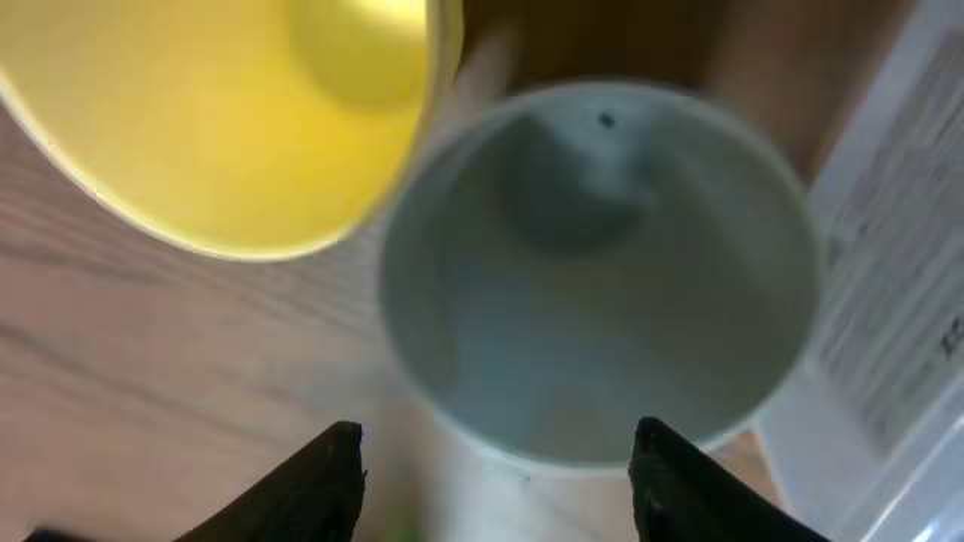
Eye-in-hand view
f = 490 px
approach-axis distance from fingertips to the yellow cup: 5 cm.
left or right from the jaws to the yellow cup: Left.
